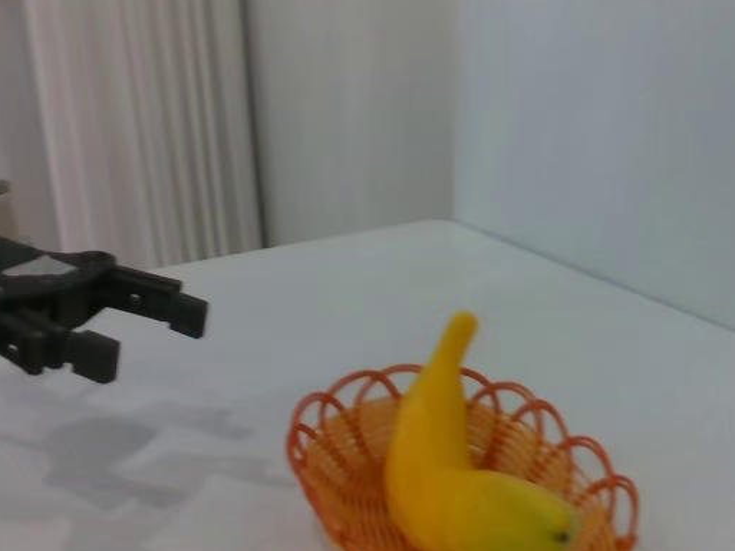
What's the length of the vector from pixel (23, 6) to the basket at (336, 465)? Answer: 51.1 in
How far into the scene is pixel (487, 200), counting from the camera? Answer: 33.0 in
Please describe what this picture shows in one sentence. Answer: An orange woven basket holding a yellow, banana-like item sits on a white surface, with a black gripper at the left and pale walls and a curtain in the background.
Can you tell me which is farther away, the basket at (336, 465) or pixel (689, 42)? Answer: Pixel (689, 42)
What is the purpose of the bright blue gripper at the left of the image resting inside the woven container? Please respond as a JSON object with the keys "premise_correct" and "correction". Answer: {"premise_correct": false, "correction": "The gripper at the left is black rather than bright blue, and it is not inside the woven container."}
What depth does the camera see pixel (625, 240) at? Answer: 26.6 in
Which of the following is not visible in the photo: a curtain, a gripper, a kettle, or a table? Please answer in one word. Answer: Kettle
